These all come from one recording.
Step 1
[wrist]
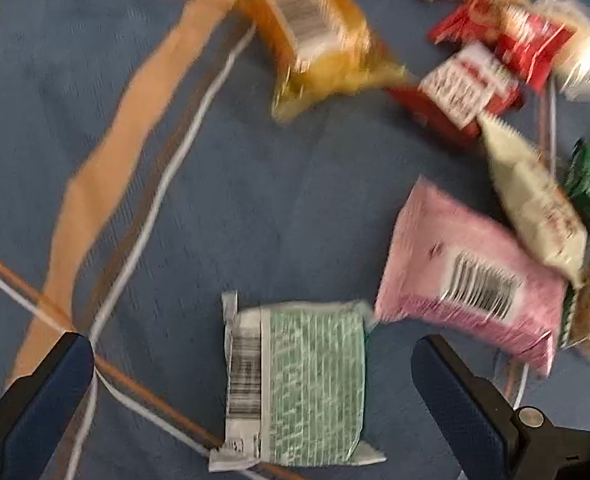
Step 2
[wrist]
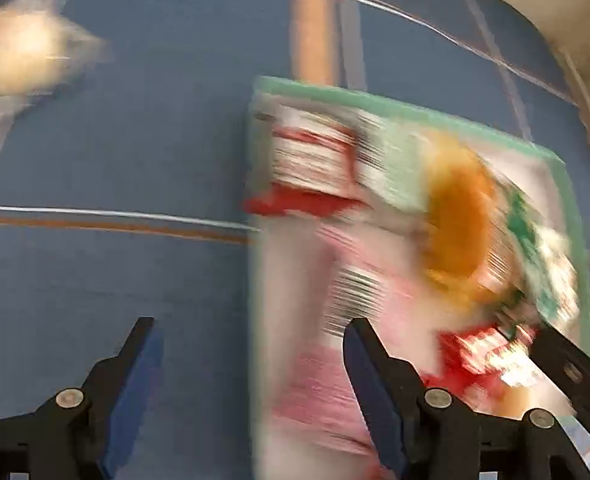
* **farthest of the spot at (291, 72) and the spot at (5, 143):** The spot at (291, 72).
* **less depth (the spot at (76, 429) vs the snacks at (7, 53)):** The spot at (76, 429).
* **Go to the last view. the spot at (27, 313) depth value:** 151 millimetres.
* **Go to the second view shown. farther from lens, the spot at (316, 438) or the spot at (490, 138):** The spot at (490, 138).
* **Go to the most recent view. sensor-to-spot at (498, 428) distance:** 72 millimetres.
